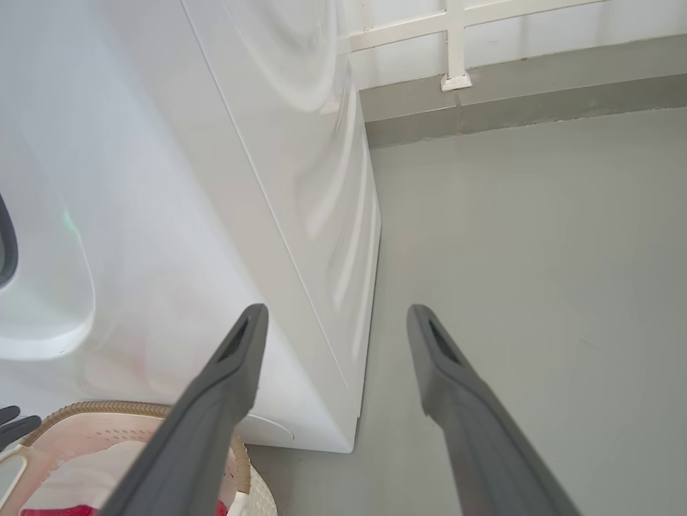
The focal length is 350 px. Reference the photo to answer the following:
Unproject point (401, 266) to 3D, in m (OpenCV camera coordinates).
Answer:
(0.105, 0.016, 0.644)

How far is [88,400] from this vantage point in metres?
0.394

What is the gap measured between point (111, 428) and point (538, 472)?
482mm

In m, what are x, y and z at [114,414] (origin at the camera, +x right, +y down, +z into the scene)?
(-0.261, 0.178, 0.371)

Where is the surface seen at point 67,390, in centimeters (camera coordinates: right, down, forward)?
(-32.7, 15.7, 38.3)

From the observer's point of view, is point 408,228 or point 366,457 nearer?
point 366,457

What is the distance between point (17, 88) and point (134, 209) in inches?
2.53

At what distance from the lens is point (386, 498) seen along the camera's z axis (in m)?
0.374

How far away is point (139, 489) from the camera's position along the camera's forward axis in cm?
5.3

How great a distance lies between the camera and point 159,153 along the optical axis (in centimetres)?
15.1

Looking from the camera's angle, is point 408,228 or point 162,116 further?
point 408,228

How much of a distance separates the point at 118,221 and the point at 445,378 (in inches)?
7.12

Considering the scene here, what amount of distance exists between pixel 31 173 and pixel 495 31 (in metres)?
1.182

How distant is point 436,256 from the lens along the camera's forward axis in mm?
649

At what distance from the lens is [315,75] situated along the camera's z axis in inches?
13.88

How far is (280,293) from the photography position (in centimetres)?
23.6

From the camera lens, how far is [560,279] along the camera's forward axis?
555 millimetres

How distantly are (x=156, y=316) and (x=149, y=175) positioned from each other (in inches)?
4.78

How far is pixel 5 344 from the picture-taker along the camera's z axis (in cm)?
34.1

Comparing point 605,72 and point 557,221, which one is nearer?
point 557,221

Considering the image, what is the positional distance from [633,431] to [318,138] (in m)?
0.460

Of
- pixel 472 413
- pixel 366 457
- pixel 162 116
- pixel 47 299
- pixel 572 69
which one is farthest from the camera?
pixel 572 69

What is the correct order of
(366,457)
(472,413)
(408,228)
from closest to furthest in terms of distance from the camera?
(472,413) → (366,457) → (408,228)
